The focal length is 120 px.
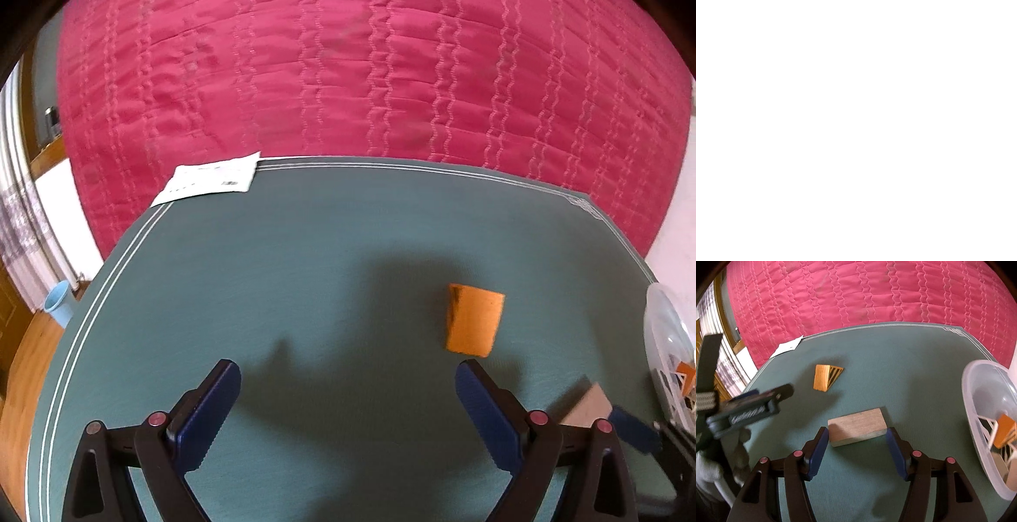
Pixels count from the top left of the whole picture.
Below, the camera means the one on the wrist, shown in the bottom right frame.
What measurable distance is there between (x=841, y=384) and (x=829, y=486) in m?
0.148

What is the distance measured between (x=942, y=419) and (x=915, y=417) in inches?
1.42

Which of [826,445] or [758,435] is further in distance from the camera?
[758,435]

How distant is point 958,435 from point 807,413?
203 mm

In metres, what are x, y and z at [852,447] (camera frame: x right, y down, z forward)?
(-0.005, 0.054, 0.125)

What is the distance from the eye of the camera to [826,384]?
188mm

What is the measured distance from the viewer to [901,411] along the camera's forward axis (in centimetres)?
14.2

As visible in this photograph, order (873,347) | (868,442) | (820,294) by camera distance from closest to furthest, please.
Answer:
(868,442) → (873,347) → (820,294)

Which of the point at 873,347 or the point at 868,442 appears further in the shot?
the point at 873,347

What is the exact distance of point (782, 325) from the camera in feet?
1.415

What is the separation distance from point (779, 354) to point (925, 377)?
1.610 feet

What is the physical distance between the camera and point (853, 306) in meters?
0.359

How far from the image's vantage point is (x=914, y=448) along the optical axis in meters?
0.109

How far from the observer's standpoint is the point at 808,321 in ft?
1.358

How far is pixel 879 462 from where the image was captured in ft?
0.356

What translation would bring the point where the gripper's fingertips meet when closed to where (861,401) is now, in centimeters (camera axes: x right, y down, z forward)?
(0.5, -3.1, 3.6)

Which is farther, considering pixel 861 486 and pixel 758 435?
pixel 758 435

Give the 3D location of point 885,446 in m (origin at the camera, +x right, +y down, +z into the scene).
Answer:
(0.029, 0.052, 0.119)

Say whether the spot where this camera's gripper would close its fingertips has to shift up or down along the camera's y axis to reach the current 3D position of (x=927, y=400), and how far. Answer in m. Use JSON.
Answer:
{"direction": "up", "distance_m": 0.032}

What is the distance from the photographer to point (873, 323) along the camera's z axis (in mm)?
393

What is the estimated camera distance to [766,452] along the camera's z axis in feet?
0.440

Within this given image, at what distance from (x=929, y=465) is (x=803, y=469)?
0.080m

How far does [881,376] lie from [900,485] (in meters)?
0.154

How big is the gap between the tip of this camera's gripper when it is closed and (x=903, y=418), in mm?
54

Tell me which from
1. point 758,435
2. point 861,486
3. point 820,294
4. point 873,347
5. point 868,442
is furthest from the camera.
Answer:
point 820,294

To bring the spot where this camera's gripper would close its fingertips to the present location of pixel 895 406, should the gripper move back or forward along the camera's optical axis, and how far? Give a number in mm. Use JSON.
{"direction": "forward", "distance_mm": 20}

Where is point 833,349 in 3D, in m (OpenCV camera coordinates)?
(-0.060, -0.117, 0.291)
